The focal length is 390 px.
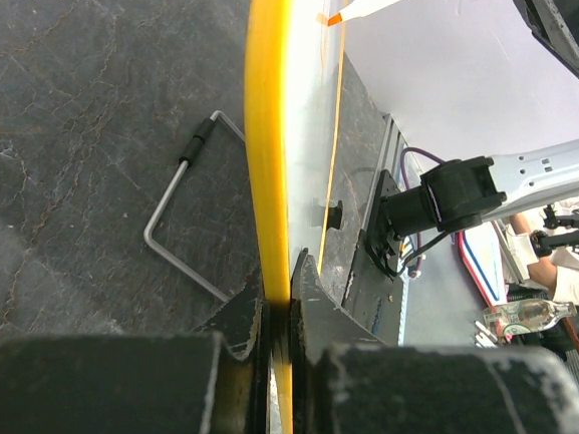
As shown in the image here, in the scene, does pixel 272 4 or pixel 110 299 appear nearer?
pixel 272 4

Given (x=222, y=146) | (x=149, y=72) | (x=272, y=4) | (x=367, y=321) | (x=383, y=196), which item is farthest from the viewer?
(x=383, y=196)

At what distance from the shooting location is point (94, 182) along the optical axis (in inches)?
9.07

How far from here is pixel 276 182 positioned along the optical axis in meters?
0.084

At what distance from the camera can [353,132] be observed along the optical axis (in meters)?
0.603

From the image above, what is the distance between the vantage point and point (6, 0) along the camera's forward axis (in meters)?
0.221

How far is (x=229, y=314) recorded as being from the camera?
9.4cm

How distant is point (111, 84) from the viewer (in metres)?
0.262

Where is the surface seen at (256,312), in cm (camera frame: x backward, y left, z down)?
(-9.4, 0.8, 2.3)

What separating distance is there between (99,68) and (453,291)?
0.701 m

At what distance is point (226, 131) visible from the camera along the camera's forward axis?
13.67 inches

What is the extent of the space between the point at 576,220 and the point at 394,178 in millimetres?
955

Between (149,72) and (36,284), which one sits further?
(149,72)

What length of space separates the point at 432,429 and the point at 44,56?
0.277 m

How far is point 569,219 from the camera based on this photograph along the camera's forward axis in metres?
1.295

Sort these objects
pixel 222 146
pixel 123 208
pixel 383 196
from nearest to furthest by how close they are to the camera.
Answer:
pixel 123 208 < pixel 222 146 < pixel 383 196

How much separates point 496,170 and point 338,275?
0.230m

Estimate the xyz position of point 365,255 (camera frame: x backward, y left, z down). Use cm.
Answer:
(-49.2, -9.5, 4.7)

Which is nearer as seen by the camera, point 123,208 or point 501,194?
point 123,208

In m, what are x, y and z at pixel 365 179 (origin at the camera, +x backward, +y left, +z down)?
(-0.579, -0.112, -0.055)

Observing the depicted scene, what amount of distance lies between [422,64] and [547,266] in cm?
114.9

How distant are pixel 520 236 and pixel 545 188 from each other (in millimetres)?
1174

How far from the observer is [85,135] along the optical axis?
0.235 metres
